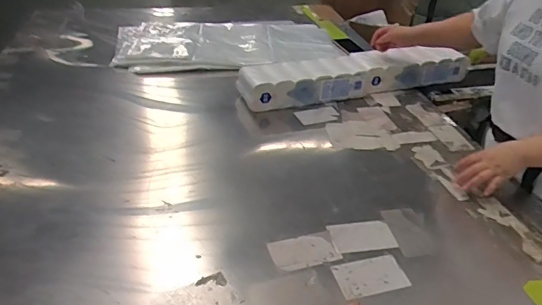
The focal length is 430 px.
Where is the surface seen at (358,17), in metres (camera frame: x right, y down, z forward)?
(0.393, -0.606, 1.908)

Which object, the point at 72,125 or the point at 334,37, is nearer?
the point at 72,125

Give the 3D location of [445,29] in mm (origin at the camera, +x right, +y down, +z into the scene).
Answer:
(493, -348, 1206)

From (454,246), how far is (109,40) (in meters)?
1.531

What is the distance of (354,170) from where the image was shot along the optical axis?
0.929m

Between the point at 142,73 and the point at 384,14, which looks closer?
the point at 142,73

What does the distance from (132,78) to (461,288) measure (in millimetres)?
1042

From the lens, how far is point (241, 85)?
3.999 ft

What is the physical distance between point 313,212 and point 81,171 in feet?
2.482

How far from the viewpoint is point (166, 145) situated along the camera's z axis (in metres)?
1.549

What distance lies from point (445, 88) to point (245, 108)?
2.152ft

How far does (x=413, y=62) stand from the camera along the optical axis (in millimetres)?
1302

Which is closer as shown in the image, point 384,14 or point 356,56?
point 356,56

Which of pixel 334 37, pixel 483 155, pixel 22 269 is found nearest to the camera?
pixel 22 269

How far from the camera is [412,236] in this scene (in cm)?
84.0

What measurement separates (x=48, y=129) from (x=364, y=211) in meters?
0.787

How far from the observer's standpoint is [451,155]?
1078 mm

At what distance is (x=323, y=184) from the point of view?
892mm

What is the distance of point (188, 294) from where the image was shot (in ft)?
2.309

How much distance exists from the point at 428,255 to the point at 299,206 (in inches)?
10.33

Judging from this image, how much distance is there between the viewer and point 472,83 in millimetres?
1364

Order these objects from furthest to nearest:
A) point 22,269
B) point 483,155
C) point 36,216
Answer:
1. point 483,155
2. point 36,216
3. point 22,269

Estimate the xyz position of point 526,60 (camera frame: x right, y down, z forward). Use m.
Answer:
(0.535, -0.192, 0.890)
